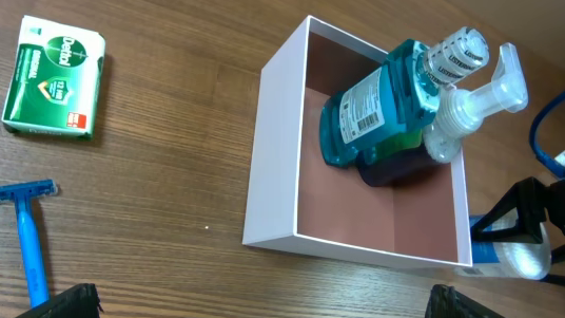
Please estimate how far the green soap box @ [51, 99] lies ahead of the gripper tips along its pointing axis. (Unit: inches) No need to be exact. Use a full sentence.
The forward offset of the green soap box @ [51, 99] from the gripper's fingertips along the tool axis is 7 inches.
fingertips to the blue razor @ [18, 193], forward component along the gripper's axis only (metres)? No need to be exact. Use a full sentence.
The forward offset of the blue razor @ [18, 193] from the gripper's fingertips along the tool axis is 0.14 metres.
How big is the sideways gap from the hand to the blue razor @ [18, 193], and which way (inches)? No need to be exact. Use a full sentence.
The lateral offset of the blue razor @ [18, 193] from the gripper fingertips is 7 inches to the left.
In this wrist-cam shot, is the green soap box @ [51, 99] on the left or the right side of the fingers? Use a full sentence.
In the photo, the green soap box @ [51, 99] is found to the left of the gripper.
